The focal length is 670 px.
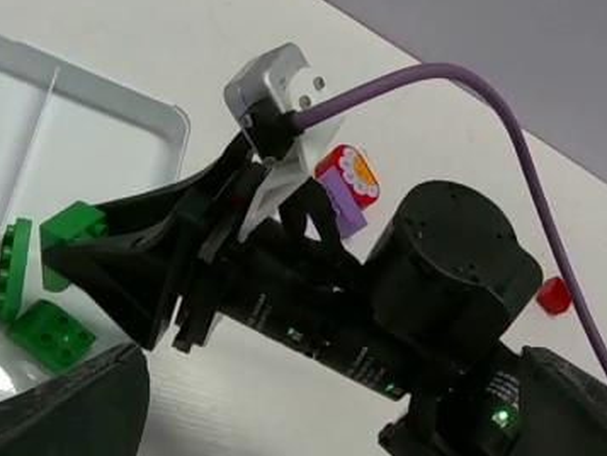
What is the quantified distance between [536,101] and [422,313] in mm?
619

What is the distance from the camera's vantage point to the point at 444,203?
293mm

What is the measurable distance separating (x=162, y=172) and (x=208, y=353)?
0.153 metres

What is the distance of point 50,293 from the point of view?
47.6 centimetres

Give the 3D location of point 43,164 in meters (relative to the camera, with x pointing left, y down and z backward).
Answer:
(0.192, -0.046, -0.515)

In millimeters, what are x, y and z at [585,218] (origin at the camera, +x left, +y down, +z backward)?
(-376, -13, -867)

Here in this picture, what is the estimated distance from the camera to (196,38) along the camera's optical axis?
2.116 ft

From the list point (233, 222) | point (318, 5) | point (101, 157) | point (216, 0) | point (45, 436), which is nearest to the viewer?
point (45, 436)

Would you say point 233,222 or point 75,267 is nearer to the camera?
point 233,222

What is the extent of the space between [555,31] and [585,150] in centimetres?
21.1

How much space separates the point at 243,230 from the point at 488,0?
0.527m

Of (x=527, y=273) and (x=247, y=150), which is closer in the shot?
(x=527, y=273)

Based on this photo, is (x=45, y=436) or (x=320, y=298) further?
(x=320, y=298)

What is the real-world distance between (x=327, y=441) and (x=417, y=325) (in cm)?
28.0

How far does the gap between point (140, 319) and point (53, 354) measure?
0.376ft

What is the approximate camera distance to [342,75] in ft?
2.388

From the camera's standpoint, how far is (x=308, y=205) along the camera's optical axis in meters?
0.322

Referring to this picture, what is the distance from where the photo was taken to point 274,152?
28.7cm

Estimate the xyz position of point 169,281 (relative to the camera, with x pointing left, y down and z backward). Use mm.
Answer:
(64, 26, -327)

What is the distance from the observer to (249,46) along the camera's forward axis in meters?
0.675

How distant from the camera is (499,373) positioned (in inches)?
12.64

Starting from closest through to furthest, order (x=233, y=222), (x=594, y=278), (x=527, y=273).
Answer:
(x=527, y=273), (x=233, y=222), (x=594, y=278)

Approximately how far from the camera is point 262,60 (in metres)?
0.292
